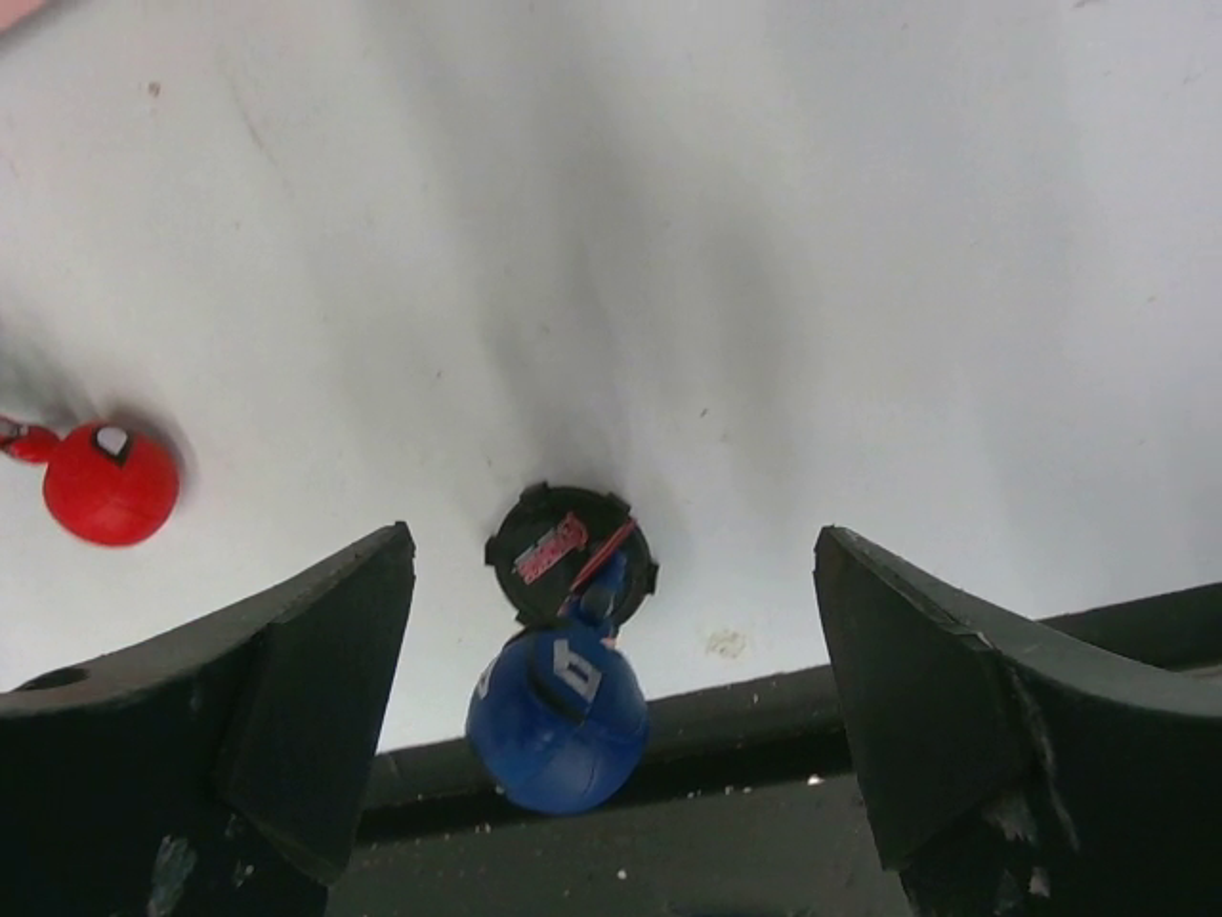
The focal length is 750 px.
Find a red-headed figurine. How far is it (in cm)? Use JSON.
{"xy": [111, 478], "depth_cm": 24.8}
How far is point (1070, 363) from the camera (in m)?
0.204
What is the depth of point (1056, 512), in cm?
21.8
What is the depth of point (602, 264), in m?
0.222
